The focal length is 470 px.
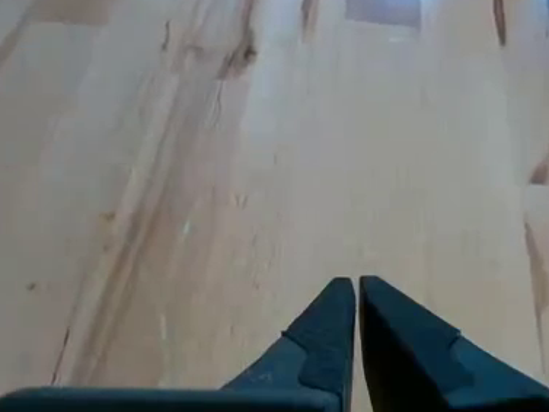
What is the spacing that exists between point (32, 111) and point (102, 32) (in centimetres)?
6.2

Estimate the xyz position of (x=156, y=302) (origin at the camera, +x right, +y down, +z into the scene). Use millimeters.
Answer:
(-45, 37, 181)

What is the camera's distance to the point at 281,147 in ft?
0.730

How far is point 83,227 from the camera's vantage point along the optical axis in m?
0.198

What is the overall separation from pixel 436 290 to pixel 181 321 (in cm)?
10.0

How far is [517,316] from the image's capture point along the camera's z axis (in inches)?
7.05

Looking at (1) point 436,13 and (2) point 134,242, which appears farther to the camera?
(1) point 436,13

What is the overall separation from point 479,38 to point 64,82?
227 mm

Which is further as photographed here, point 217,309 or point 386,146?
point 386,146

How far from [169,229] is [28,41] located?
142 mm

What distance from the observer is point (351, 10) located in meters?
0.279

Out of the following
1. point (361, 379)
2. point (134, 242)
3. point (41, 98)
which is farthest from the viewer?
point (41, 98)

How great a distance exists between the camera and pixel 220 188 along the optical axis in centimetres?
21.0

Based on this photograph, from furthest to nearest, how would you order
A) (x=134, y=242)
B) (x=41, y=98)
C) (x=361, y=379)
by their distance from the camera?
(x=41, y=98), (x=134, y=242), (x=361, y=379)

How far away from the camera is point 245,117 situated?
0.232m

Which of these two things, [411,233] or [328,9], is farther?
[328,9]

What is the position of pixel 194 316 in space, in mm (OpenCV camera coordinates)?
(-30, 42, 179)

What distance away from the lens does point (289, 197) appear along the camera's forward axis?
0.682ft

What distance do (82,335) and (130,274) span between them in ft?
0.092

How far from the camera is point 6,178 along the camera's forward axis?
211mm

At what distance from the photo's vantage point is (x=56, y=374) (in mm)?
166

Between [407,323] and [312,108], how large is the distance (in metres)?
0.173

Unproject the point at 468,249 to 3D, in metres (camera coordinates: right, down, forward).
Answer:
(0.082, 0.019, 0.195)
